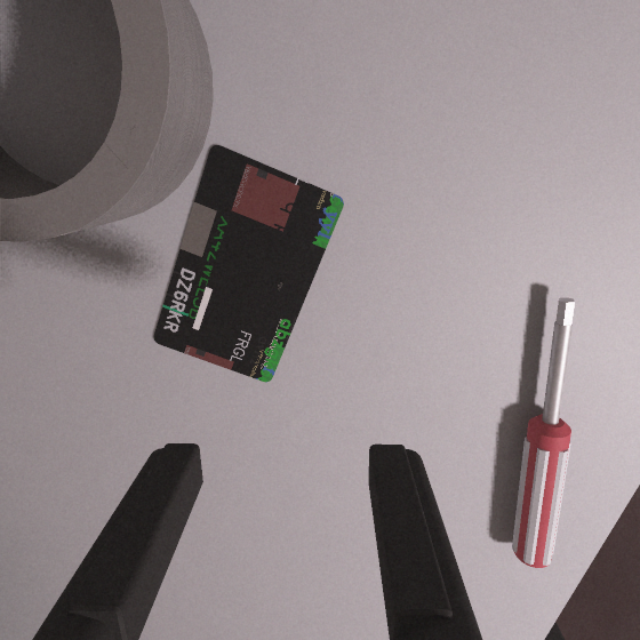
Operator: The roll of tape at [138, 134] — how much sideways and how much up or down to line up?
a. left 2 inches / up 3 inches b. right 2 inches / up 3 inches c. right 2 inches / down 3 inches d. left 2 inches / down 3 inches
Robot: a. left 2 inches / up 3 inches
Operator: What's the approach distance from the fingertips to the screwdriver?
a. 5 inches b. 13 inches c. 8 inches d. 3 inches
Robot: d. 3 inches
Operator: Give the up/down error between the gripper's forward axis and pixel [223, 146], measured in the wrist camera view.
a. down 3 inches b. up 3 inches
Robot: b. up 3 inches
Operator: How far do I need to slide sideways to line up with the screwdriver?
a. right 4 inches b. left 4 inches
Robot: a. right 4 inches
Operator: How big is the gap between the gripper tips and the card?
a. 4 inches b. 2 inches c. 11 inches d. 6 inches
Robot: a. 4 inches
